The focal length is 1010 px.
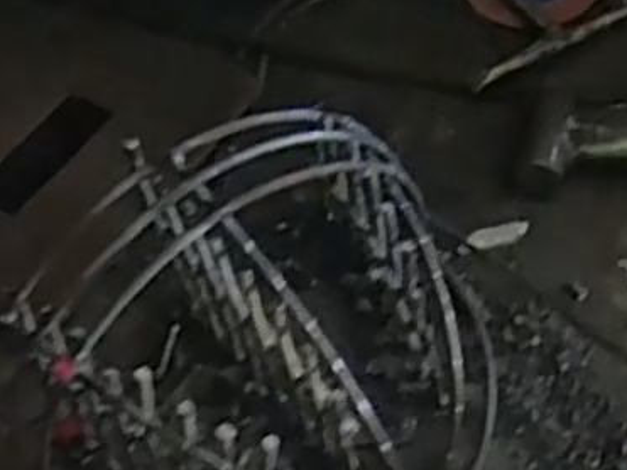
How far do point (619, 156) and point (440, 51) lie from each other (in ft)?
0.490

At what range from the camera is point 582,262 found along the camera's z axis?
559 millimetres

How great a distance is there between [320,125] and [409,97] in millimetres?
165

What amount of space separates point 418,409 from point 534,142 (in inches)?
6.82

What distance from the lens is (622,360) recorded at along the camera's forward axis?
0.517 metres

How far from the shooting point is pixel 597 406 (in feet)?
1.644

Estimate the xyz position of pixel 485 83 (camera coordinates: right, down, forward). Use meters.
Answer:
(0.107, -0.094, 0.623)

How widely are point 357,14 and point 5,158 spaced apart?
0.812ft

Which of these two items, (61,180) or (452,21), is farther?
(452,21)

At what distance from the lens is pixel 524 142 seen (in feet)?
1.906

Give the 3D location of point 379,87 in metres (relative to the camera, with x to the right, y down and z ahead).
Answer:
(0.042, -0.095, 0.647)

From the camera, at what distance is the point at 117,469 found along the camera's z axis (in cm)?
48.9

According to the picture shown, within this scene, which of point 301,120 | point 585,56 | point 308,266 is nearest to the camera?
point 301,120

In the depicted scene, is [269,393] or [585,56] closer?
[269,393]

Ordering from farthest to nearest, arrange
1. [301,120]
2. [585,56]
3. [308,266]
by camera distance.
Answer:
[585,56], [308,266], [301,120]

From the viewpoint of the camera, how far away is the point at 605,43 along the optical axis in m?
0.640

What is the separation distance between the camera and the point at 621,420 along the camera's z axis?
1.626ft

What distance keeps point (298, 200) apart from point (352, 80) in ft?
0.357

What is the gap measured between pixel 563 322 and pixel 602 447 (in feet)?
0.241

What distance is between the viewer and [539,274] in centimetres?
56.7

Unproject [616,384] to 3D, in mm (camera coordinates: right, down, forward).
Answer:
(154, 76, 509)

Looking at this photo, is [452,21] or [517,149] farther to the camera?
[452,21]

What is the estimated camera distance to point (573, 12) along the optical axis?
65.2 centimetres
